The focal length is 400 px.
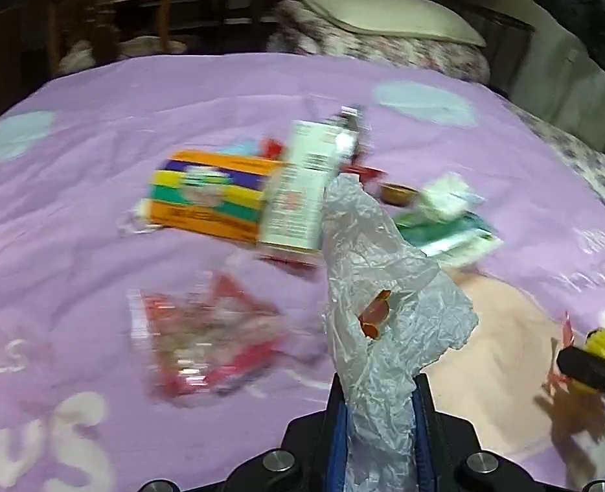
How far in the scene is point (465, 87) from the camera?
24.72 inches

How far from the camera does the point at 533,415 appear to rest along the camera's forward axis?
0.194m

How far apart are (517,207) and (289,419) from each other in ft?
1.009

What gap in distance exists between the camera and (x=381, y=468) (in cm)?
8.9

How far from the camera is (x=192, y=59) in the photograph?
2.041ft

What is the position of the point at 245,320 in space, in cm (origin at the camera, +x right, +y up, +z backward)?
(-3.6, -4.5, -24.1)

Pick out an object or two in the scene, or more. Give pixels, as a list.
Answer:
- thin plastic bag (387, 312)

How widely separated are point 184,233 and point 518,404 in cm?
26.1

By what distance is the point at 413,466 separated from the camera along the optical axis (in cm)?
8.6

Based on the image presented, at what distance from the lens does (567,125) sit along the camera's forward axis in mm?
1413

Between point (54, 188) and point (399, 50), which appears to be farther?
point (399, 50)

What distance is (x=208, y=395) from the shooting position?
20.2cm

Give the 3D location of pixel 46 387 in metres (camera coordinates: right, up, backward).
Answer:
(-0.161, -0.078, -0.195)

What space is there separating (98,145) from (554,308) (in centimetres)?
47.7

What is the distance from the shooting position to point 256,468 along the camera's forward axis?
72mm

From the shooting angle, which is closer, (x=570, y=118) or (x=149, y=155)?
(x=149, y=155)

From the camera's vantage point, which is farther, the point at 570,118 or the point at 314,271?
the point at 570,118

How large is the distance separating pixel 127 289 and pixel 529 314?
0.287m
